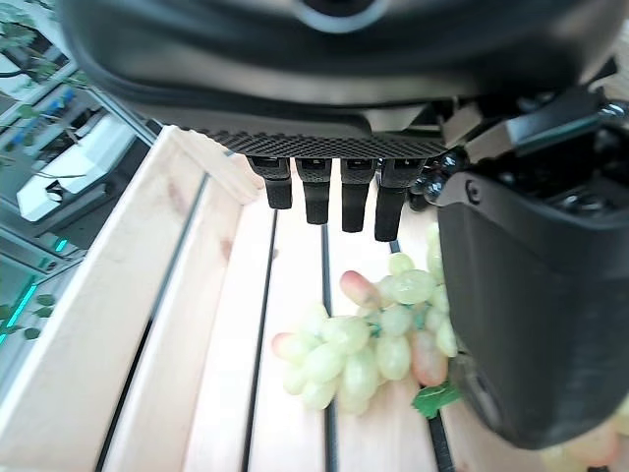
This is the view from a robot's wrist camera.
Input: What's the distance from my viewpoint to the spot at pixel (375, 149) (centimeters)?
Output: 7.8 centimetres
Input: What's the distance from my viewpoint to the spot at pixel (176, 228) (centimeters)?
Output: 30.4 centimetres
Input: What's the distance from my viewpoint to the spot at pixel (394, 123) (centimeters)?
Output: 6.0 centimetres
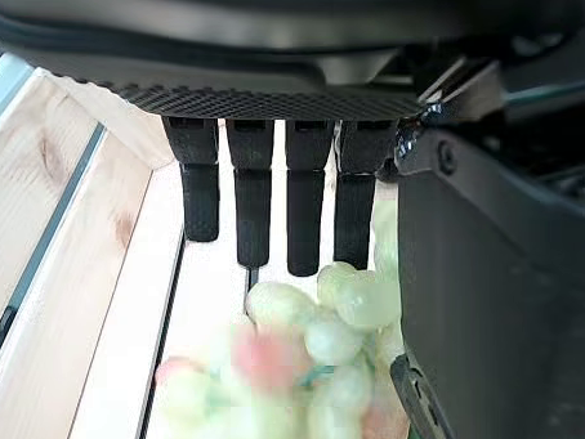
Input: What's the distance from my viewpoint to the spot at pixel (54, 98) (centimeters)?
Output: 30.9 centimetres
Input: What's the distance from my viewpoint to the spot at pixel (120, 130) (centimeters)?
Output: 35.2 centimetres
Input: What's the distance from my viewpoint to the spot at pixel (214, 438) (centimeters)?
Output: 16.1 centimetres
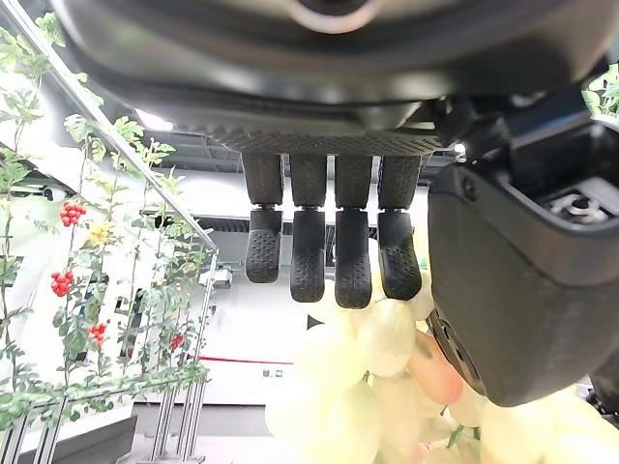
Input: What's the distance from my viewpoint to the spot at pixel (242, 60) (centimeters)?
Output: 4.7 centimetres
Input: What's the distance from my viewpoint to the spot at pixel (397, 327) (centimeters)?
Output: 11.0 centimetres
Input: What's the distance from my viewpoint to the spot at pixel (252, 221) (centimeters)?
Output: 13.7 centimetres
